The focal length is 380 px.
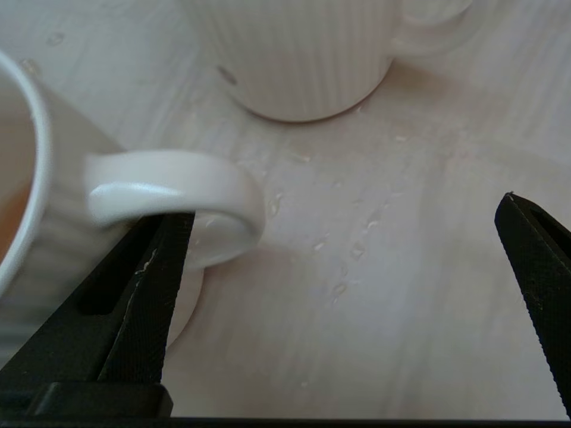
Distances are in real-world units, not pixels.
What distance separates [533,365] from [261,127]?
0.152m

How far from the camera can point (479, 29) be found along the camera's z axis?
179mm

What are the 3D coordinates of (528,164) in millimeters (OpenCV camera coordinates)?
(105, -21, 155)

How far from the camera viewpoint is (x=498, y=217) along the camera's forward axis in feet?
0.354

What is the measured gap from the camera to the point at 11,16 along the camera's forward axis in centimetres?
23.8

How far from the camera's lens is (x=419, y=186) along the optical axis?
162 mm

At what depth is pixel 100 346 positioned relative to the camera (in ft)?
0.224

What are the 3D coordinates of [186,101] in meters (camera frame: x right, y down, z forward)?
(-0.049, -0.056, 0.198)

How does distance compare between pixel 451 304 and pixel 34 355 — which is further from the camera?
pixel 451 304

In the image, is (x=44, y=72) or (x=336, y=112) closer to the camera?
(x=336, y=112)

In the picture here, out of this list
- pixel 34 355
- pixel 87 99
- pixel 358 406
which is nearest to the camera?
pixel 34 355

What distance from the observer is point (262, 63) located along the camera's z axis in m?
0.144

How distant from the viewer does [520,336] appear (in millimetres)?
137

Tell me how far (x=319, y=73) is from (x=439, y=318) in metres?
0.107

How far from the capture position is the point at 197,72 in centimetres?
20.2

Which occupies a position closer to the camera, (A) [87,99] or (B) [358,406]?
(B) [358,406]

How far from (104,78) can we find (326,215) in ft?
0.465

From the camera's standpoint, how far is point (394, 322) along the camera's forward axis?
14.8cm

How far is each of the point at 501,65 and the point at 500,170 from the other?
54 millimetres

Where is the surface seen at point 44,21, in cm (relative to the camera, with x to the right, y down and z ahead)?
(-13.8, -11.1, 23.3)

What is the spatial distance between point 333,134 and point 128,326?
0.129m

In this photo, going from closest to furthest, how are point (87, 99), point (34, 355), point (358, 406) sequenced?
point (34, 355), point (358, 406), point (87, 99)
